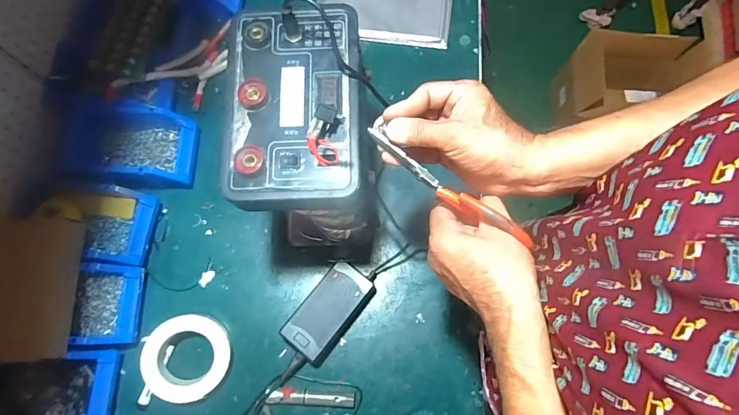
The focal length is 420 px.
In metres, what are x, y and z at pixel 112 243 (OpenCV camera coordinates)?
(-0.401, 0.056, 0.651)

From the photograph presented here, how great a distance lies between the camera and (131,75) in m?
0.680

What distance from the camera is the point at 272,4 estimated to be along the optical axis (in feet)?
2.648

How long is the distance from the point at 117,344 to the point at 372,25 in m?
0.681

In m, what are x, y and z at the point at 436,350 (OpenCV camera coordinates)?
(0.105, 0.224, 0.652)

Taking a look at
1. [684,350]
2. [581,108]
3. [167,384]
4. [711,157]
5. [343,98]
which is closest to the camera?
[684,350]

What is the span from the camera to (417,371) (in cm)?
64.8

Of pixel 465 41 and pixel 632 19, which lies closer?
pixel 465 41

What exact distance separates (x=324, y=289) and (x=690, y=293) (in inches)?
19.64

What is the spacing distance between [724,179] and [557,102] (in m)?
1.425

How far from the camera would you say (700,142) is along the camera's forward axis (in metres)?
0.223

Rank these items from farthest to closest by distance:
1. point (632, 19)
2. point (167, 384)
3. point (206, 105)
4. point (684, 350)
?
point (632, 19) → point (206, 105) → point (167, 384) → point (684, 350)

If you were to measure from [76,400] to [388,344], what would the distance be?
46.6 cm

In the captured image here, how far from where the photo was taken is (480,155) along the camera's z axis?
34.9 cm

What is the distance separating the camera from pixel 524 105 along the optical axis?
160.0 centimetres

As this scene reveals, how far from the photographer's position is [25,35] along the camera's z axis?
0.636 m

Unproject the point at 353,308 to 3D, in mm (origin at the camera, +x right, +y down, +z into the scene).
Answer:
(-25, 153, 630)

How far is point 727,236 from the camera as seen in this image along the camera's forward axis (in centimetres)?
18.2

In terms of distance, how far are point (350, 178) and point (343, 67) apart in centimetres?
11.9

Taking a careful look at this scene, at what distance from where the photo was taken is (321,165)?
1.382 feet

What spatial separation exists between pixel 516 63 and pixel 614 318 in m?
1.554

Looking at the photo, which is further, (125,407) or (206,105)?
(206,105)

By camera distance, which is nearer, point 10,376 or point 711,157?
point 711,157
